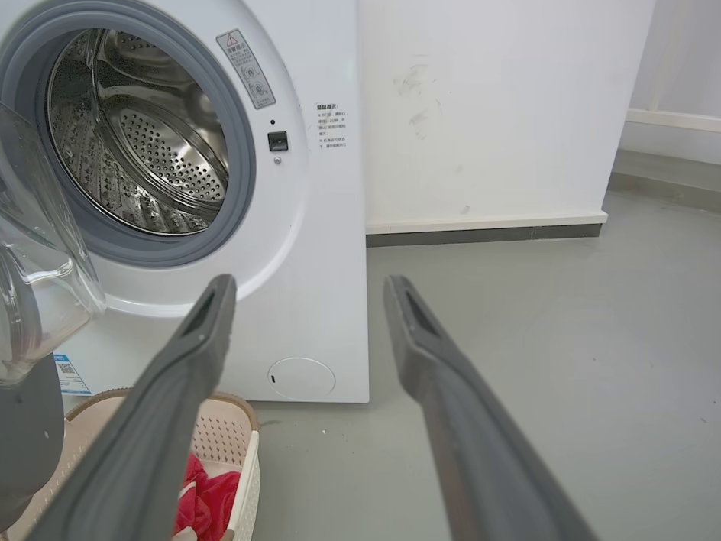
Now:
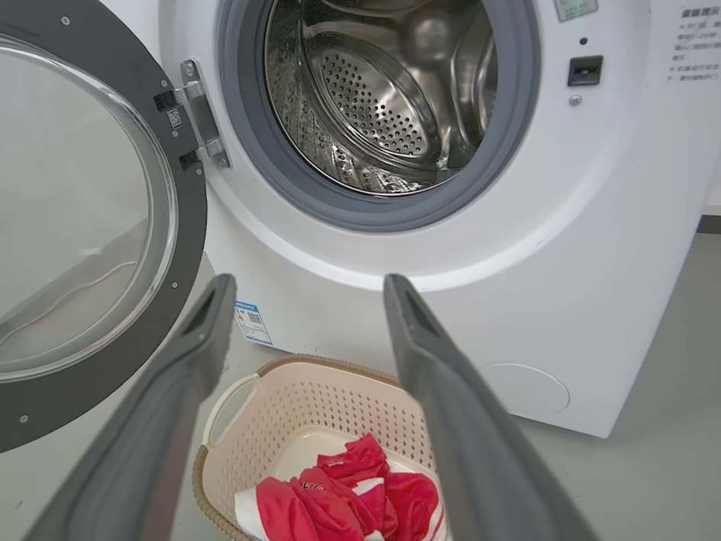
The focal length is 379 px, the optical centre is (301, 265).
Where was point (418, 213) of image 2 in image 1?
[195, 247]
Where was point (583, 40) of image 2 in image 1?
[272, 121]
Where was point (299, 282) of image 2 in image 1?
[105, 321]
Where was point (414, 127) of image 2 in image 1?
[212, 177]
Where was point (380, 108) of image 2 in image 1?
[180, 160]
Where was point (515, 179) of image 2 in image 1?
[256, 216]
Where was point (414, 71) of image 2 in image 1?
[202, 131]
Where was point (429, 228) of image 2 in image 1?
[207, 259]
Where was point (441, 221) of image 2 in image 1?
[214, 252]
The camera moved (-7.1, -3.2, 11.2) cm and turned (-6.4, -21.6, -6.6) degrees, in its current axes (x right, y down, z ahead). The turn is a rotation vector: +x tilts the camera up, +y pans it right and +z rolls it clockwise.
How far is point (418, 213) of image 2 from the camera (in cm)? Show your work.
In image 1: (195, 247)
Lens distortion: small
With the camera's turn undone = (195, 247) rotated by (6.4, 21.6, 6.6) degrees = (345, 201)
Disparity in x = 345 - 418 = -73 px
Pixels from centre = 345 - 301 = 44 px
Depth = (focal length * move right - pixels from centre * move ahead) / disparity = (379 * (-7.1) - 44 * 11.2) / (-73) = (-2690.9 - 492.8) / (-73) = -3183.7 / (-73) = 43.6 cm
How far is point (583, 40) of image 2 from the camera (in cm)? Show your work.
In image 1: (272, 121)
Lens distortion: too large to triangulate
Estimated depth ~ 28.1 cm
